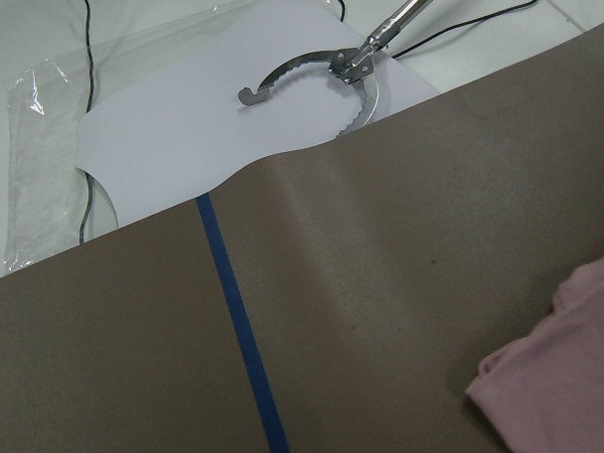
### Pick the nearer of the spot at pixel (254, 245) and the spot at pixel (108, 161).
the spot at pixel (254, 245)

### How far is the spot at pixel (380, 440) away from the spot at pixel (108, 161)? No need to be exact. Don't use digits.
forty-one centimetres

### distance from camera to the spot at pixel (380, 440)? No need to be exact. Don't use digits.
twenty-four centimetres

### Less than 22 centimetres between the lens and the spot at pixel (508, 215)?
no

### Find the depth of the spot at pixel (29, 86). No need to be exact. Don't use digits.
sixty centimetres

